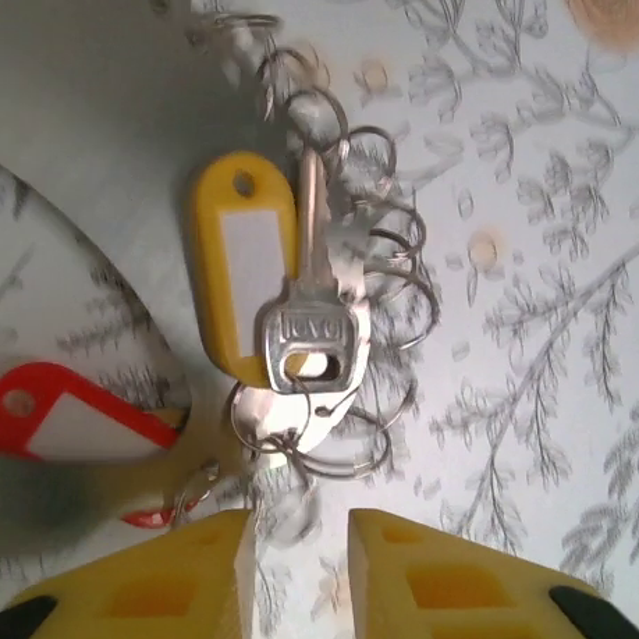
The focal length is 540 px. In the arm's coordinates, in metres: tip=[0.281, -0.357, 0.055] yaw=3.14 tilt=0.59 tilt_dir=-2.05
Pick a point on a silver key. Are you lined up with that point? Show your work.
Silver key: pixel (313, 341)
Spot straight below the gripper: (255, 490)
Error right in the picture ≈ 0.009 m
Error up in the picture ≈ 0.034 m
Picture right, in the arm's axes = (cos(yaw), sin(yaw)) = (cos(3.14), sin(3.14)) = (-1.000, 0.002)
Picture up, in the arm's axes = (-sin(yaw), cos(yaw)) = (-0.002, -1.000)
Move = error right × picture right + error up × picture up = 0.009 × (-1.000, 0.002) + 0.034 × (-0.002, -1.000) = (-0.009, -0.034) m
Target = tip + move = (0.281, -0.357) + (-0.009, -0.034) = (0.272, -0.391) m
Length of the move = √((-0.009)² + (-0.034)²) = 0.035 m
Lined up (within 0.02 m)? 0.035 ≥ 0.02, so no
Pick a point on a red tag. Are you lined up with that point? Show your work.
Red tag: pixel (71, 419)
Spot straight below the gripper: (255, 490)
Error right in the picture ≈ -0.040 m
Error up in the picture ≈ 0.018 m
Picture right, in the arm's axes = (cos(yaw), sin(yaw)) = (cos(3.14), sin(3.14)) = (-1.000, 0.002)
Picture up, in the arm's axes = (-sin(yaw), cos(yaw)) = (-0.002, -1.000)
Move = error right × picture right + error up × picture up = -0.040 × (-1.000, 0.002) + 0.018 × (-0.002, -1.000) = (0.040, -0.018) m
Target = tip + move = (0.281, -0.357) + (0.040, -0.018) = (0.321, -0.375) m
Length of the move = √(0.040² + (-0.018)²) = 0.044 m
Lined up (within 0.02 m)? 0.044 ≥ 0.02, so no
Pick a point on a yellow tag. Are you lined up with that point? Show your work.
Yellow tag: pixel (238, 266)
Spot straight below the gripper: (255, 490)
Error right in the picture ≈ -0.007 m
Error up in the picture ≈ 0.049 m
Picture right, in the arm's axes = (cos(yaw), sin(yaw)) = (cos(3.14), sin(3.14)) = (-1.000, 0.002)
Picture up, in the arm's axes = (-sin(yaw), cos(yaw)) = (-0.002, -1.000)
Move = error right × picture right + error up × picture up = -0.007 × (-1.000, 0.002) + 0.049 × (-0.002, -1.000) = (0.007, -0.049) m
Target = tip + move = (0.281, -0.357) + (0.007, -0.049) = (0.288, -0.406) m
Length of the move = √(0.007² + (-0.049)²) = 0.049 m
Lined up (within 0.02 m)? 0.049 ≥ 0.02, so no
